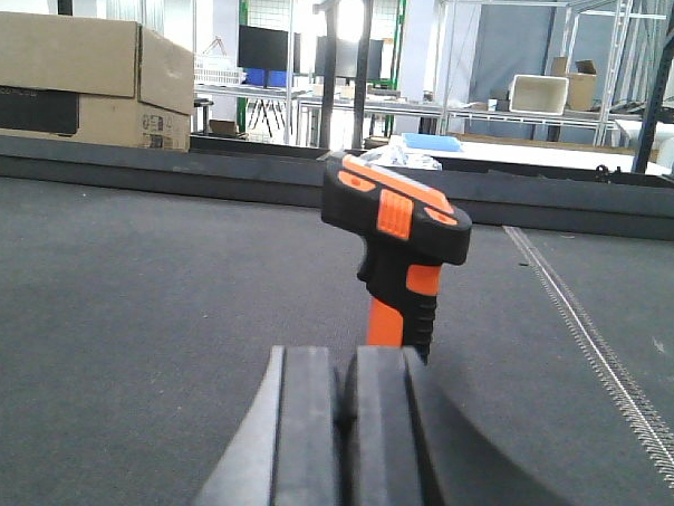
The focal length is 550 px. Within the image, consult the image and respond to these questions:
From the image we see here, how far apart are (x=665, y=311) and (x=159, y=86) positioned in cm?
93.2

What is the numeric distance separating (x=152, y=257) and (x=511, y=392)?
0.465 m

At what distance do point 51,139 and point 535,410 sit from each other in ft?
3.191

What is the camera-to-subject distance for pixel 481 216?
37.58 inches

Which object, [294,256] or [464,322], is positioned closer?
[464,322]

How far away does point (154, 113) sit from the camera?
108.4 centimetres

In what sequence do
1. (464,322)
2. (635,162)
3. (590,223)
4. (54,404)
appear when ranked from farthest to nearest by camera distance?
(635,162) → (590,223) → (464,322) → (54,404)

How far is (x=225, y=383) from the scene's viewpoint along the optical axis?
0.440 meters

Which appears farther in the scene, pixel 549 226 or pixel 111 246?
pixel 549 226

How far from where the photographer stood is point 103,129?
102.6 centimetres

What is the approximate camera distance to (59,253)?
694mm

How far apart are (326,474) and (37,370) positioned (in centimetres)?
43.3

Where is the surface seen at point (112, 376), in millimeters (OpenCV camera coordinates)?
(-176, 97, 440)

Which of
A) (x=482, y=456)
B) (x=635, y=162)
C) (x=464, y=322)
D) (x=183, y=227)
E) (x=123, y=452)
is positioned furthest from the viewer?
(x=635, y=162)

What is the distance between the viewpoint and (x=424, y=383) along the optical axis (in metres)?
0.104

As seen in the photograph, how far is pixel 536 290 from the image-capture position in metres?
0.669

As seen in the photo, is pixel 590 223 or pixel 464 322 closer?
pixel 464 322

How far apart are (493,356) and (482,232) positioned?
42.3 cm

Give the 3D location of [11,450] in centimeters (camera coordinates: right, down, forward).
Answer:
(-20.3, 12.3, 35.2)

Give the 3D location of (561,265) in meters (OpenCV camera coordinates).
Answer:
(0.312, 0.017, 0.769)

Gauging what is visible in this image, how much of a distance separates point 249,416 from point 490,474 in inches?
1.57

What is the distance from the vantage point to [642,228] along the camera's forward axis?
92.1 cm

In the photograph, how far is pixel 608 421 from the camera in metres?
0.421
